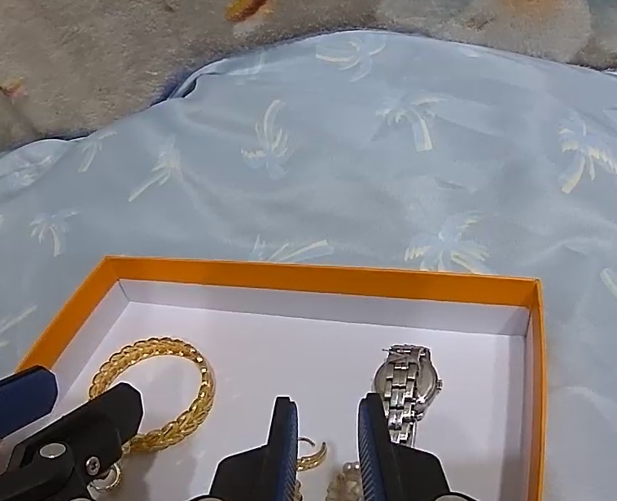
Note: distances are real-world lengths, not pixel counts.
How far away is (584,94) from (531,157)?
0.225 feet

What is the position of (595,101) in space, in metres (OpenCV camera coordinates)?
(0.167, -0.092, 0.254)

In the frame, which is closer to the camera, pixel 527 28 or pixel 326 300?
pixel 326 300

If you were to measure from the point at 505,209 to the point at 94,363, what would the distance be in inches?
8.42

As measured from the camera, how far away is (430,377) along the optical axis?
0.578 ft

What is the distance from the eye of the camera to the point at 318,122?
0.295 m

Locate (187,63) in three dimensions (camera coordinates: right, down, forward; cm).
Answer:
(-9.8, -15.3, 38.3)

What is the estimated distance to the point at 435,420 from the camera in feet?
0.563

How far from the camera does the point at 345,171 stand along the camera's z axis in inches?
10.62

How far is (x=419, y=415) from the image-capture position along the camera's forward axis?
171mm

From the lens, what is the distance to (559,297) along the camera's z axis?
0.197 m

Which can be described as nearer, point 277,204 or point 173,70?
point 277,204

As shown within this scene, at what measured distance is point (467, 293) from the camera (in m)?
0.189

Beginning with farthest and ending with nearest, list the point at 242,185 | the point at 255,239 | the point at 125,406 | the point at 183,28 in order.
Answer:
the point at 183,28 → the point at 242,185 → the point at 255,239 → the point at 125,406

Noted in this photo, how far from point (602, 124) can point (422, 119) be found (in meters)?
0.105

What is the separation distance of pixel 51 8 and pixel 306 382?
36.5 cm

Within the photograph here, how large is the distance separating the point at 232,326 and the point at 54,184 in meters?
0.232

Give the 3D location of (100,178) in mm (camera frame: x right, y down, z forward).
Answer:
(-154, -55, 351)

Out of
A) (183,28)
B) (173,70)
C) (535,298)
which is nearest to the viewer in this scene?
(535,298)

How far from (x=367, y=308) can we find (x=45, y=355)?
0.148 m

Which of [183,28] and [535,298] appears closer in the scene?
[535,298]

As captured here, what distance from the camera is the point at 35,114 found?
0.428m

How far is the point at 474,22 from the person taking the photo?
0.999 feet
